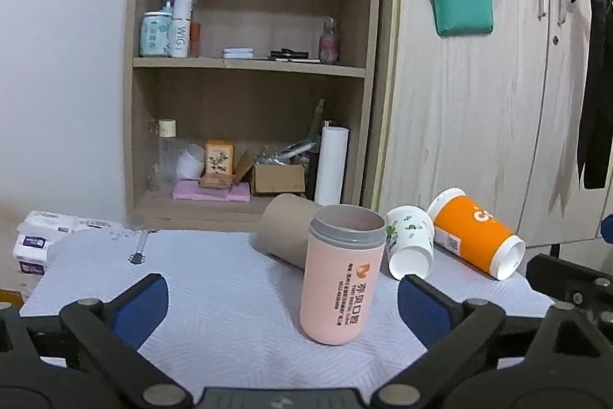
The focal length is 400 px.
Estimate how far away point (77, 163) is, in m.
1.105
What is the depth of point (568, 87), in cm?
73.6
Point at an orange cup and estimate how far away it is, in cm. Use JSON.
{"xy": [475, 236], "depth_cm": 46.7}
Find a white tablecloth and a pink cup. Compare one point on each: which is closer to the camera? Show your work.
White tablecloth: pixel (221, 311), depth ≈ 36.3 cm
Pink cup: pixel (341, 279), depth ≈ 29.7 cm
Comparison: 29.7 < 36.3
Closer: pink cup
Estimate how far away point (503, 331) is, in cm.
8.1
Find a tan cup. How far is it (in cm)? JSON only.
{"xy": [285, 230], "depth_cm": 43.6}
